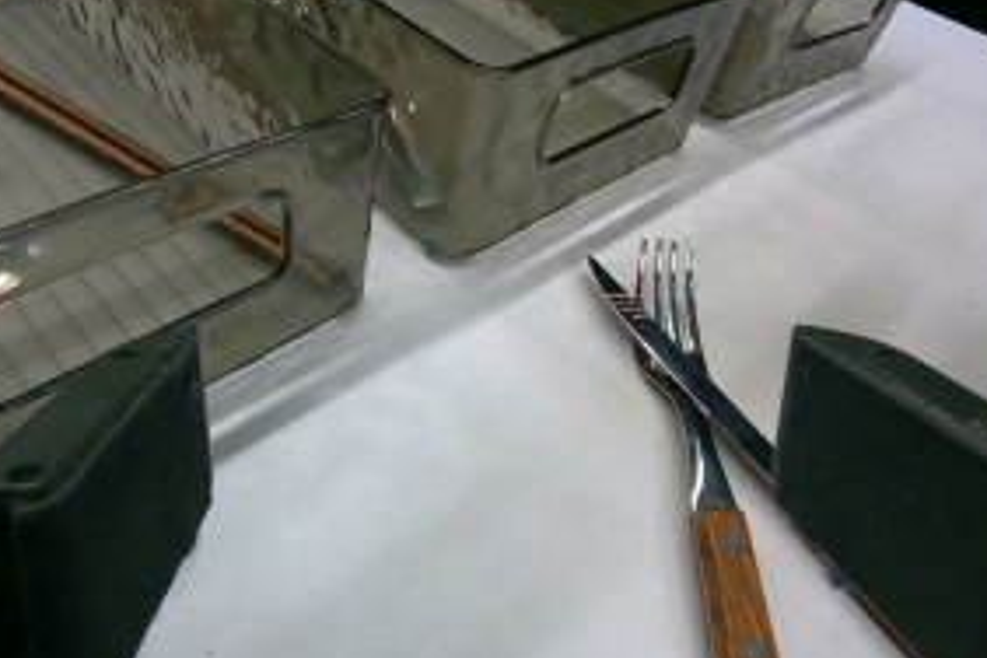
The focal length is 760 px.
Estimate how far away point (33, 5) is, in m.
0.349
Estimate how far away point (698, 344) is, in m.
0.256
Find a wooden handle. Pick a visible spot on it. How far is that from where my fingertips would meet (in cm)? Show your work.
Where the fingertips would meet: at (497, 366), depth: about 11.4 cm
Wooden handle: at (747, 656), depth: about 17.4 cm
Ahead = object depth - fingertip depth = 17.4 - 11.4 = 6.0 cm
Right of the fingertips: about 6.3 cm
Down from the fingertips: about 7.1 cm
Total distance = sqrt(ahead^2 + right^2 + down^2) = sqrt(6.0^2 + 6.3^2 + 7.1^2) = 11.2 cm
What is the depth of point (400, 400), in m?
0.226
